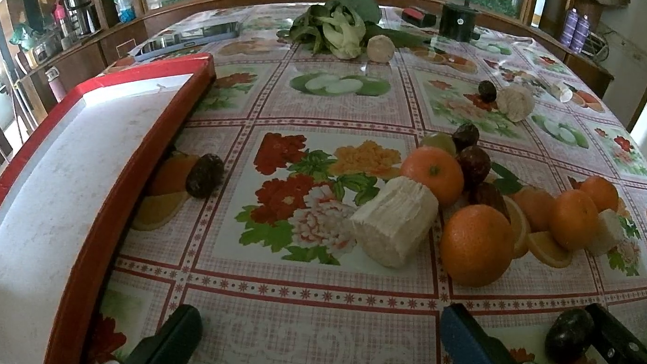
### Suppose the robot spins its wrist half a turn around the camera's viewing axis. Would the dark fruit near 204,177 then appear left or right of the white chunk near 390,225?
right

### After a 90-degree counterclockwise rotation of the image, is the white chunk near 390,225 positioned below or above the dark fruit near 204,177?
above

